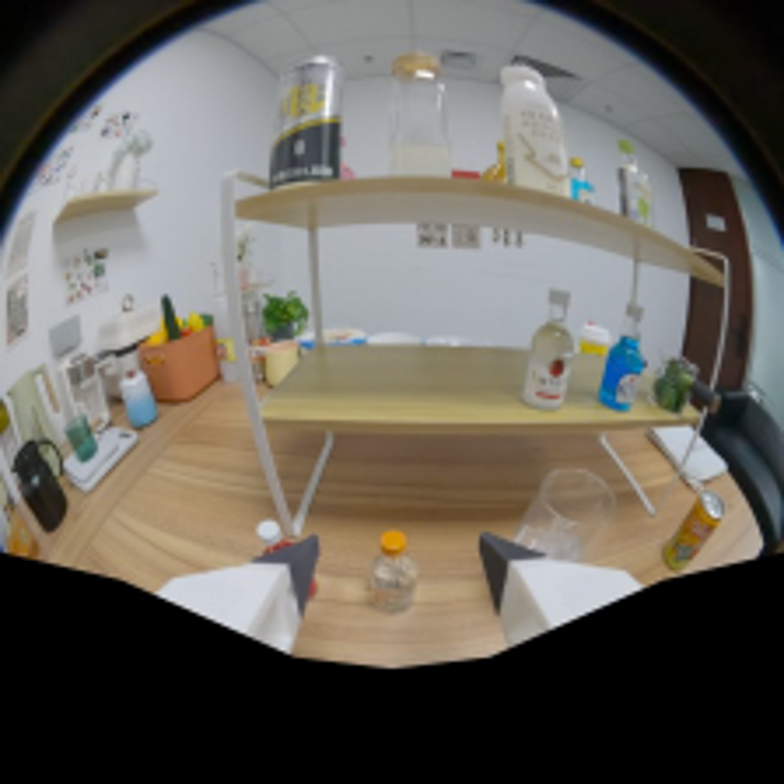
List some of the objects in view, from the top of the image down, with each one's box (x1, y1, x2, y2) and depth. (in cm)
- wooden two-tier shelf: [224, 172, 724, 532], 27.5 cm
- green potted plant: [262, 290, 308, 340], 130.6 cm
- clear liquor bottle: [522, 290, 574, 410], 21.3 cm
- blue bottle: [598, 304, 648, 410], 21.6 cm
- orange basket: [140, 326, 220, 402], 56.0 cm
- clear glass cup: [514, 469, 616, 560], 21.1 cm
- small bottle with orange cap: [368, 528, 416, 612], 19.7 cm

